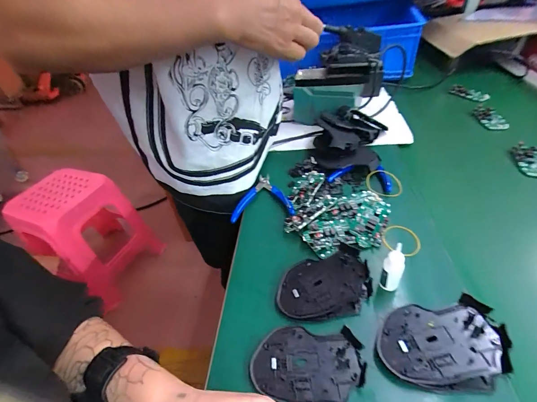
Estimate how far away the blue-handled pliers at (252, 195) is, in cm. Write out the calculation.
Edges: (230, 218), (294, 210)
Real size parallel to the image plane ≈ 11.7 cm
Apparent size = sqrt((294 - 230)^2 + (218 - 210)^2) = 64 px
Focal length ≈ 280 px
Distance from the camera = focal length * real size / apparent size = 280 * 11.7 / 64 = 51.2 cm
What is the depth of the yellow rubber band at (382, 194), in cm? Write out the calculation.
Edges: (365, 177), (402, 191)
Real size parallel to the image plane ≈ 6.9 cm
Apparent size = sqrt((402 - 365)^2 + (191 - 177)^2) = 40 px
Distance from the camera = focal length * real size / apparent size = 280 * 6.9 / 40 = 48.3 cm
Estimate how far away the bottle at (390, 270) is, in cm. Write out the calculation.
Edges: (398, 242), (388, 291)
Real size parallel to the image plane ≈ 5.8 cm
Apparent size = sqrt((398 - 388)^2 + (291 - 242)^2) = 50 px
Distance from the camera = focal length * real size / apparent size = 280 * 5.8 / 50 = 32.5 cm
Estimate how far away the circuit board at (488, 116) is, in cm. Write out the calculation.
Edges: (477, 105), (505, 130)
Real size parallel to the image plane ≈ 8.4 cm
Apparent size = sqrt((505 - 477)^2 + (130 - 105)^2) = 38 px
Distance from the camera = focal length * real size / apparent size = 280 * 8.4 / 38 = 61.9 cm
